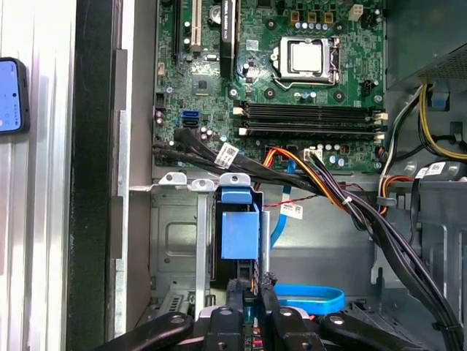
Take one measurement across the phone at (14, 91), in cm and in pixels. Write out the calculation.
Real span ≈ 7.7 cm
Edges: (14, 58), (14, 132)
Span in the image = 132 − 58 = 74 px
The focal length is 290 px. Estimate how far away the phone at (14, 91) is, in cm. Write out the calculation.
Depth = focal length × real span / span in the image = 290 × 7.7 / 74 = 30.2 cm
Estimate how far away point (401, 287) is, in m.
0.26
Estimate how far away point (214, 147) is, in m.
0.30
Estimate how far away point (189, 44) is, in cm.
29.6
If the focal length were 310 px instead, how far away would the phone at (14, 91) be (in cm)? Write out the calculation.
Depth = focal length × real span / span in the image = 310 × 7.7 / 74 = 32.3 cm
